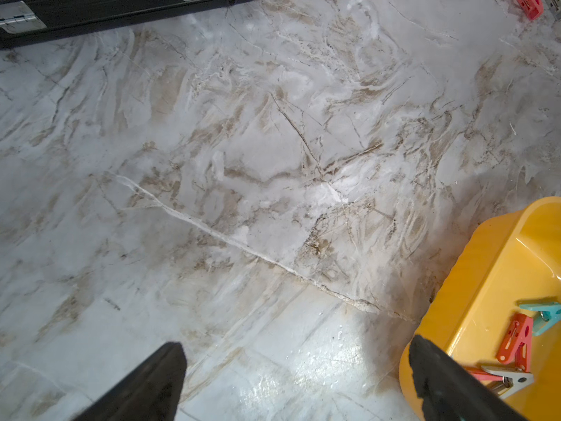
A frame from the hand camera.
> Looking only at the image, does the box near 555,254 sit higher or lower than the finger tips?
In the image, the box near 555,254 appears higher than the finger tips.
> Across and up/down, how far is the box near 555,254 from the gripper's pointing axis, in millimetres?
It's 295 millimetres right and 69 millimetres down in the gripper's frame.
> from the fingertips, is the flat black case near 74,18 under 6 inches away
No
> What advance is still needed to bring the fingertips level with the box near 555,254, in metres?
Something like 0.161 metres.
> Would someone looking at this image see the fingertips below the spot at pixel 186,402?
No.
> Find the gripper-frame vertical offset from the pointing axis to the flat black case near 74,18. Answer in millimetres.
It's 145 millimetres up.
